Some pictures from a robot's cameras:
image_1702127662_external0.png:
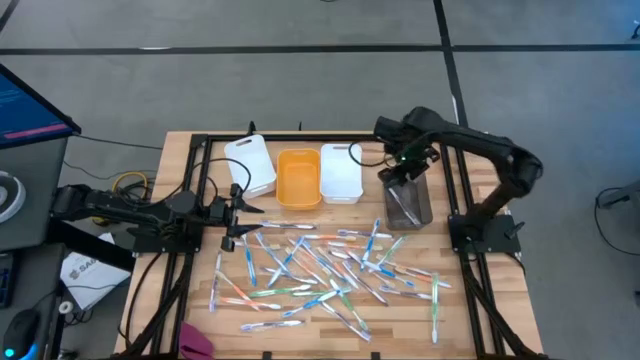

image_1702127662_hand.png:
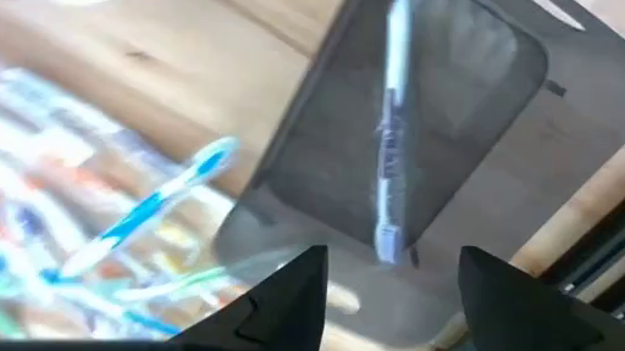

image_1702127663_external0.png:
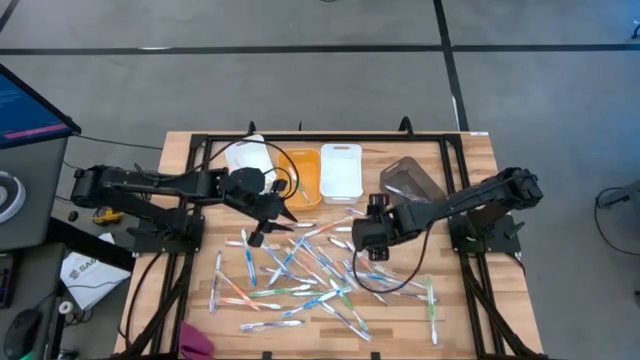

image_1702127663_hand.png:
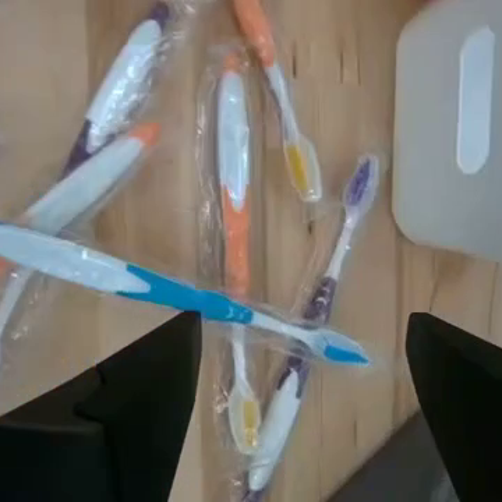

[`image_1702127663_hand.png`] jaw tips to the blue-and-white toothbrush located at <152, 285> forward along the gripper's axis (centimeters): 6
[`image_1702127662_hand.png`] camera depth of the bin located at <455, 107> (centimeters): 24
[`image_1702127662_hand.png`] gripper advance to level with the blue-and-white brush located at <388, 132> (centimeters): 16
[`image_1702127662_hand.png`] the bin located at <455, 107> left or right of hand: right
